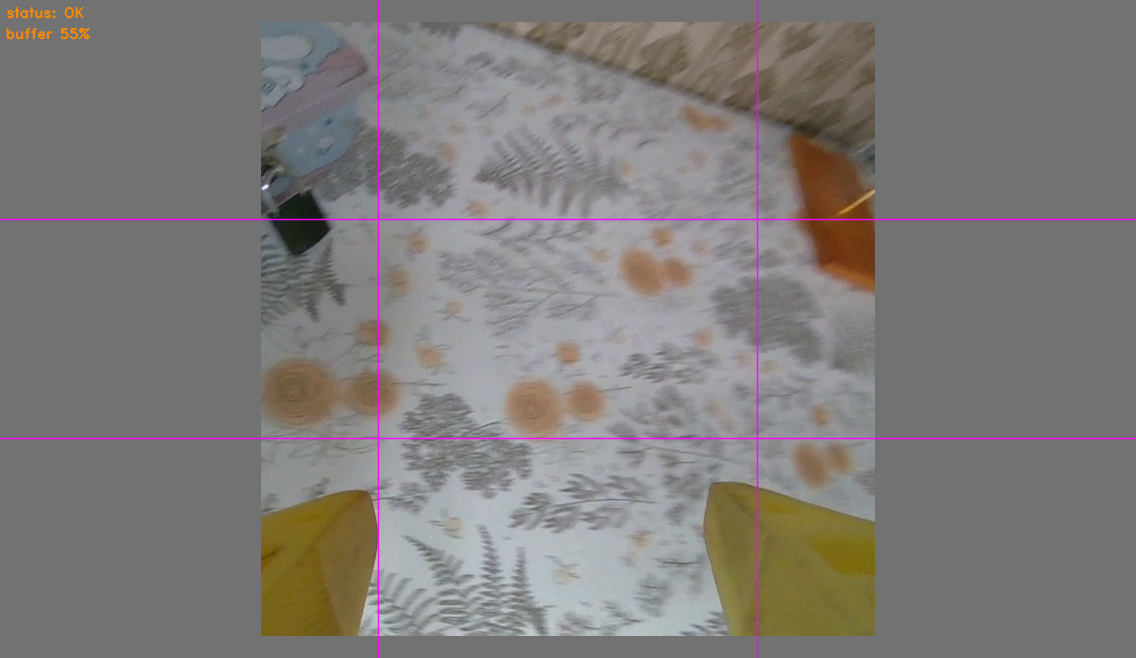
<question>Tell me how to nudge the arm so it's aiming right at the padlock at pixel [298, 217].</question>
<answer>Left: 14.5 centimetres, up: 0.2 centimetres.</answer>
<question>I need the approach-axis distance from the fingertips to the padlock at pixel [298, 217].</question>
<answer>23.2 centimetres.</answer>
